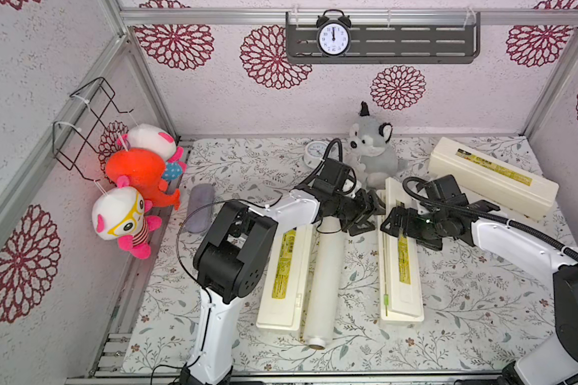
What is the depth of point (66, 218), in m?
0.79
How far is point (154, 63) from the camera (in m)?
1.06
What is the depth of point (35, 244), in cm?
70.7
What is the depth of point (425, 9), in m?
0.96
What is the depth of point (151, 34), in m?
1.00
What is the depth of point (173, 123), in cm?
123.3
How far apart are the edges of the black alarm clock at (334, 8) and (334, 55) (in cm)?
12.0
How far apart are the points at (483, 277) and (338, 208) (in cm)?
41.2
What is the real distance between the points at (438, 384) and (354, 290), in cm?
26.4
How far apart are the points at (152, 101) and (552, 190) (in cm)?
117.5
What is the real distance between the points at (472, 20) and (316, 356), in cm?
88.7
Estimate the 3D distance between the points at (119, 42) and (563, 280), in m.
1.06
